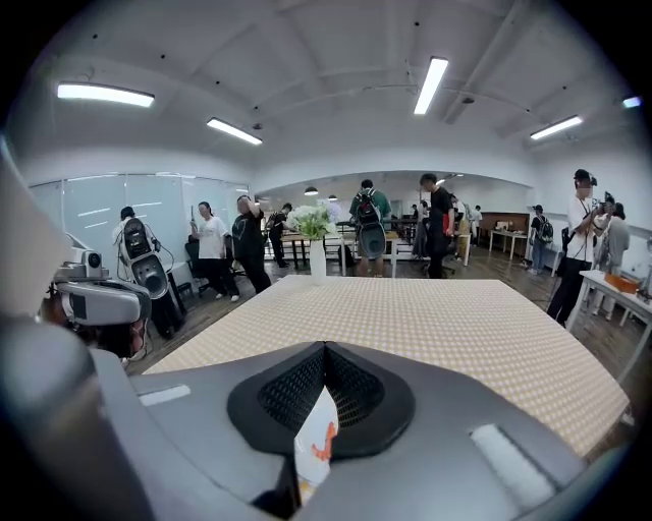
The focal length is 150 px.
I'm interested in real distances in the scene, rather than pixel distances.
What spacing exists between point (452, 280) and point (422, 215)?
2.664 metres

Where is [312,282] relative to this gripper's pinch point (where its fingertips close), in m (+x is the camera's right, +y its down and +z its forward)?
(-0.059, 0.047, 0.661)

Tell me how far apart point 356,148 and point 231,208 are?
3.364 metres

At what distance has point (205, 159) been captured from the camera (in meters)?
2.485

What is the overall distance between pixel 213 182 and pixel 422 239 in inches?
186.91

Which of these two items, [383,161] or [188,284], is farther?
[383,161]

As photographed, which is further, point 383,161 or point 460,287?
point 383,161

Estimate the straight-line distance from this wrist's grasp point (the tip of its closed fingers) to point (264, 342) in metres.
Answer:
0.342

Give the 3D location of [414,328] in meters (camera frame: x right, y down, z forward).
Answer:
(0.247, 0.183, 0.374)

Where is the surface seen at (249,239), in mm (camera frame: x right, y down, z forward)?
(-922, -280, 1737)

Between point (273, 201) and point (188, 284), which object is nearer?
point (188, 284)

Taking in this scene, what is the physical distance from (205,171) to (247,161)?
1.425 meters

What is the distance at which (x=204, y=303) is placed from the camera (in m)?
2.107

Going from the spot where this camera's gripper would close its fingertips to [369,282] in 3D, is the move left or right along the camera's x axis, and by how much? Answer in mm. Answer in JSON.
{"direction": "right", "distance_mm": 216}

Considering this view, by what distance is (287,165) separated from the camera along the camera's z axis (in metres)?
3.548

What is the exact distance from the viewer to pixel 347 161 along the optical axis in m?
3.180

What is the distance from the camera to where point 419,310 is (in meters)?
0.447

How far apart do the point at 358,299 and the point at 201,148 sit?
4243mm

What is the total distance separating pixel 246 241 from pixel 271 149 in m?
3.405

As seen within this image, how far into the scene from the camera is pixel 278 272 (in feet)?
10.778

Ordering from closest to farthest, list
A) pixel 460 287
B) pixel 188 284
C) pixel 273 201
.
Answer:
pixel 460 287 → pixel 188 284 → pixel 273 201

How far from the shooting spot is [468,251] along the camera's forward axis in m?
2.581

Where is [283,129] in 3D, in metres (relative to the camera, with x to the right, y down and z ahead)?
(-1.081, -3.465, 3.182)

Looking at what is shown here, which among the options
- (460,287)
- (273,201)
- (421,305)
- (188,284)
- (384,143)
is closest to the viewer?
(421,305)

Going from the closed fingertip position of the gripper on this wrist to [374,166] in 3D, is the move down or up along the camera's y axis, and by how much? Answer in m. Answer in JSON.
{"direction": "up", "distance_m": 2.253}

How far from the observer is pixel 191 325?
1557mm

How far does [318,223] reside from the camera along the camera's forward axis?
0.616 metres
